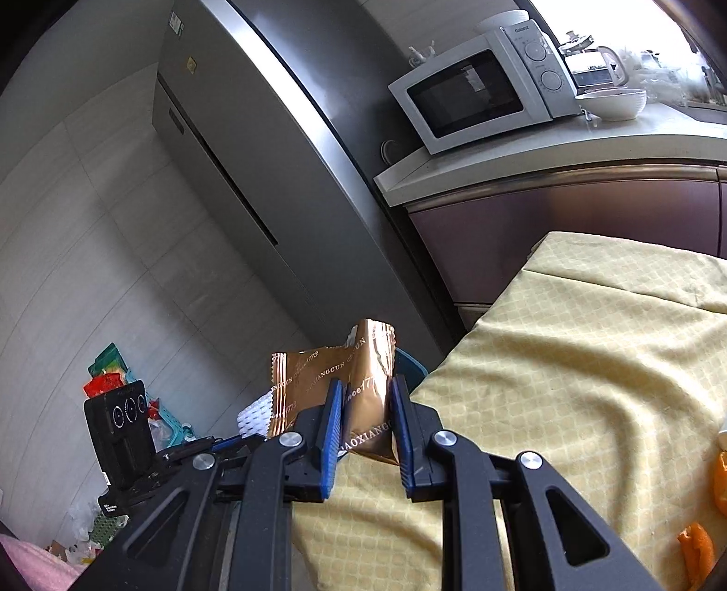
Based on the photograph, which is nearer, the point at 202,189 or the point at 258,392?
the point at 202,189

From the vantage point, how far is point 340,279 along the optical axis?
3.023 ft

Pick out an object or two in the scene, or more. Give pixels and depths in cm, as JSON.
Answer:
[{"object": "yellow-clothed worktop", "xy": [571, 366], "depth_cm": 17.3}, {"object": "gold snack wrapper", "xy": [310, 379], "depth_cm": 15.0}]

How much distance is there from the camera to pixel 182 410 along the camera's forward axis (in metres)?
1.152

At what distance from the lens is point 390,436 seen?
102mm

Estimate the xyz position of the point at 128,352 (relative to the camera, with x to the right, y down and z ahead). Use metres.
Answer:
(-1.133, 0.246, 1.002)

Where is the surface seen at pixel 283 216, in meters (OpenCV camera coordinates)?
(-0.254, -0.254, 0.864)

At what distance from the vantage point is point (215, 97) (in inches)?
24.10

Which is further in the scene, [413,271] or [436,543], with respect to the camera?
[413,271]

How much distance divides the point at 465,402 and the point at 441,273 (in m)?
0.580

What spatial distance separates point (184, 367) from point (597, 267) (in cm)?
153.7

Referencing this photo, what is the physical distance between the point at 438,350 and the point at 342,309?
39.2cm

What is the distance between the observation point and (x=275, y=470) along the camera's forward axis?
6.2 centimetres

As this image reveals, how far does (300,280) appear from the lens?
112.0 cm

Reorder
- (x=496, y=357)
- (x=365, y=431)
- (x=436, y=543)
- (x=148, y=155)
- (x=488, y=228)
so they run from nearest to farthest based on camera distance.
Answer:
(x=365, y=431)
(x=436, y=543)
(x=496, y=357)
(x=488, y=228)
(x=148, y=155)

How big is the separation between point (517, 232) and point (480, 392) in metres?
0.431

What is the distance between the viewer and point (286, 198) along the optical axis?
0.782 m

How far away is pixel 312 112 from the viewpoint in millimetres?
570
